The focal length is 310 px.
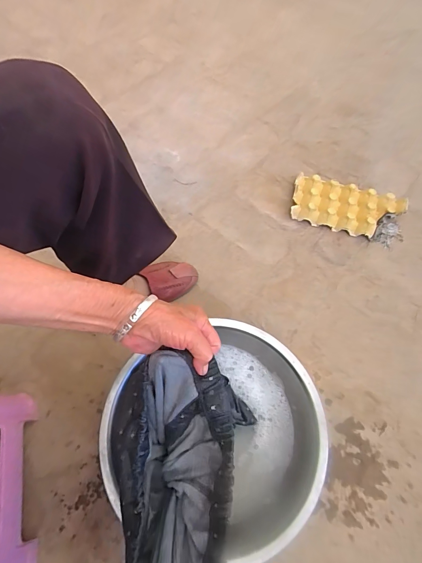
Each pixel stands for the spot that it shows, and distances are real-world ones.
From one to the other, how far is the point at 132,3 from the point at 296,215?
3.514 ft

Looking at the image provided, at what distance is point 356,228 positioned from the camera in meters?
0.773

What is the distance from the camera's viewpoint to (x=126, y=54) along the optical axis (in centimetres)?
105.4

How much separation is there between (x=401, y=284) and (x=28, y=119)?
778 millimetres

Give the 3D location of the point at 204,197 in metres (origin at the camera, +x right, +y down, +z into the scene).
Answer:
(-0.017, -0.218, 0.818)

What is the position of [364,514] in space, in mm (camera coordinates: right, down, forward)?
(263, 398, 536)

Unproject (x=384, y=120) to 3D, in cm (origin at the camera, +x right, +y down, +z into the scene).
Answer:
(53.8, -49.9, 97.2)

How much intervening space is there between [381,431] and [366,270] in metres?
0.349

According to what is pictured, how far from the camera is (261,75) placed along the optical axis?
107.6 centimetres

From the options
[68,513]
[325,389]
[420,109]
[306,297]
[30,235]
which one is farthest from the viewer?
[420,109]

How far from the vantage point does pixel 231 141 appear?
0.910 metres

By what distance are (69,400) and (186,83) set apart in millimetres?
964

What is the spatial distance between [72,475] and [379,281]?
2.442 feet

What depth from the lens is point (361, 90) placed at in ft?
3.480

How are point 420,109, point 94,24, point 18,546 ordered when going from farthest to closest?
point 94,24, point 420,109, point 18,546

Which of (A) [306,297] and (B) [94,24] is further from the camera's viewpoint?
(B) [94,24]

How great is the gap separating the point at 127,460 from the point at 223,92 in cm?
104.5

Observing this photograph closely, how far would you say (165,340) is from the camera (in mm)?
318

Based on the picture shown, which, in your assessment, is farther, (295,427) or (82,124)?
(295,427)

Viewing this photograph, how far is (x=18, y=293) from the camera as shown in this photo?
0.267 metres

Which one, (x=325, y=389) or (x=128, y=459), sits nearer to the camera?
(x=128, y=459)

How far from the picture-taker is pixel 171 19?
1120 mm

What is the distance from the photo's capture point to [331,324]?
0.689 meters
